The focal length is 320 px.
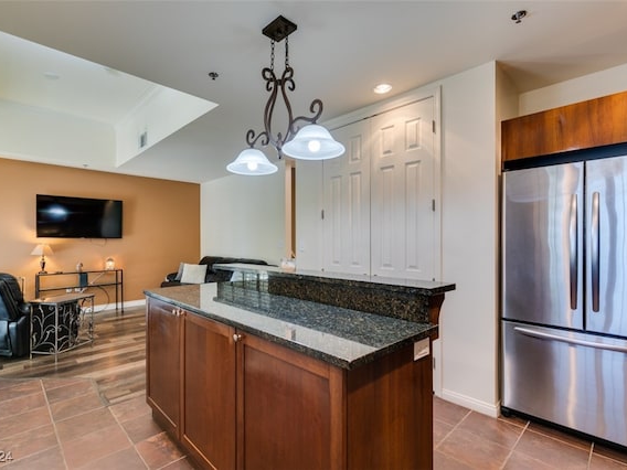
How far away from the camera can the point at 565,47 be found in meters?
2.19

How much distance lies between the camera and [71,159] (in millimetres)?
4905

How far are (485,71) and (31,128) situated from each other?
19.1ft

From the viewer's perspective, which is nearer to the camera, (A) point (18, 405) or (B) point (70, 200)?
(A) point (18, 405)

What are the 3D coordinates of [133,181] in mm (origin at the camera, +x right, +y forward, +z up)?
(-3532, 6084, 1047)

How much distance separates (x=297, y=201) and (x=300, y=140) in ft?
6.26

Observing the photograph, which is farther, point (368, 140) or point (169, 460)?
point (368, 140)

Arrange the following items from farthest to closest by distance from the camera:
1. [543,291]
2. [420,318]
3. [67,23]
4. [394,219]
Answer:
1. [394,219]
2. [543,291]
3. [67,23]
4. [420,318]

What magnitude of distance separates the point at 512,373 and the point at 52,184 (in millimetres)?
6779

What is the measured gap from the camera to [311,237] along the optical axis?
3595 millimetres

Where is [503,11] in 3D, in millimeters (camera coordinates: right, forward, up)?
(1058, 1802, 1246)

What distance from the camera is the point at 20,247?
4913mm

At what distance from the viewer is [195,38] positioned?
1.97m

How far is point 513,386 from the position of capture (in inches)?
91.5

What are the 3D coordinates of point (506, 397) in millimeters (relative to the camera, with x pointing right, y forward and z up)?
(1399, 2355, -1185)

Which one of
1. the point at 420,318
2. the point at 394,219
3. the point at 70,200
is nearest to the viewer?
the point at 420,318

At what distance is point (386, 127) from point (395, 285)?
75.9 inches

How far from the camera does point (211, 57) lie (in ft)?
7.17

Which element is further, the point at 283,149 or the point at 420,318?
the point at 283,149

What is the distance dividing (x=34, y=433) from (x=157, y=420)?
0.80 metres

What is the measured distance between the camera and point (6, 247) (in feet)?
15.7

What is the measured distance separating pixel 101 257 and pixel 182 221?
1688mm

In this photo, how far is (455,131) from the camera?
8.30 feet
